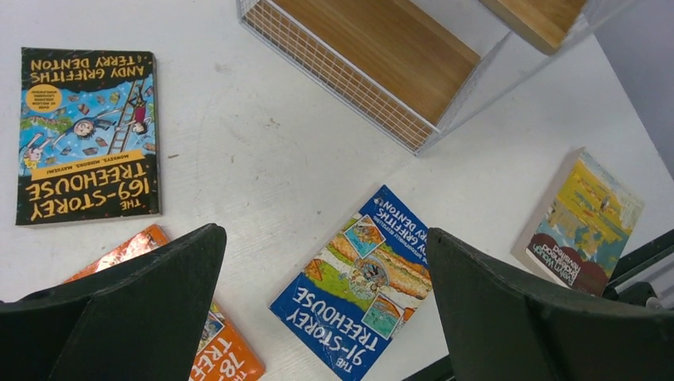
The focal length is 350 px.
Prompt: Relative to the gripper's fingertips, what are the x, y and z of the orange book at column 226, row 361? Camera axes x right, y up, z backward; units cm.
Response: (-10.6, -15.4, -20.0)

